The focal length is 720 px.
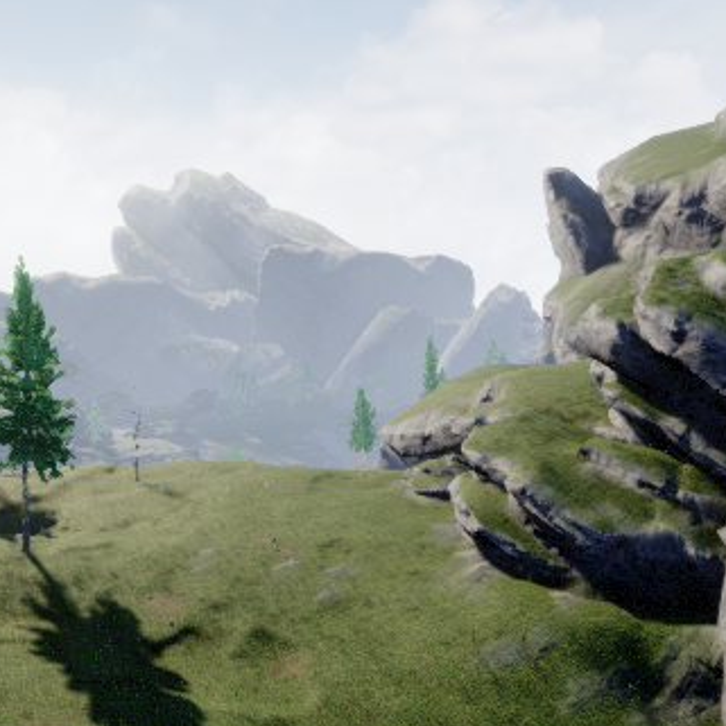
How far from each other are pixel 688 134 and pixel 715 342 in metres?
50.6

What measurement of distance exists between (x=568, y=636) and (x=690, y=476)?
9825mm

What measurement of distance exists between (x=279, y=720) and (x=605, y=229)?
200 ft

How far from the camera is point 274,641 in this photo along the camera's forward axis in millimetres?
33121

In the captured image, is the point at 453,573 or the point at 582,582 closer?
the point at 582,582

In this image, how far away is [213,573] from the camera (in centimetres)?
3782

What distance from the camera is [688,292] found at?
1407 inches

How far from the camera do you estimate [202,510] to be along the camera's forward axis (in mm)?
47388

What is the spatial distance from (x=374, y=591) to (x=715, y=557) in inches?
609

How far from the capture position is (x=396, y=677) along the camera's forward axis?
30.6 m

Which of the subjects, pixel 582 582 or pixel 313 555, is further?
pixel 313 555

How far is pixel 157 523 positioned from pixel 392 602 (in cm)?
1759

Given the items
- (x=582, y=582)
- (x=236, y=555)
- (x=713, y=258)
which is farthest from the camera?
(x=236, y=555)

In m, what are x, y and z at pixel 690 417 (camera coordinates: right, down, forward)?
(15.68, 2.65, 36.15)

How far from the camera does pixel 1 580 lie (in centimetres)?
3427

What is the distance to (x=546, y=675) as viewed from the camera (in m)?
30.0

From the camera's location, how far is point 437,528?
4289 cm

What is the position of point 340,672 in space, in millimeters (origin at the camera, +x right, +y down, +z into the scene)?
(-1073, 13194, 30923)

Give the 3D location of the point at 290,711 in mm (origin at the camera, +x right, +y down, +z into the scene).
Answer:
(-2960, 13788, 28642)

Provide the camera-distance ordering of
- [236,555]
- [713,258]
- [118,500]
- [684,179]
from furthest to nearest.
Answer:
[684,179] → [118,500] → [236,555] → [713,258]

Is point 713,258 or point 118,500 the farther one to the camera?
point 118,500

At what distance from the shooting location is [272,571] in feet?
126

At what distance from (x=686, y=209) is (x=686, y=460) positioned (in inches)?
1325
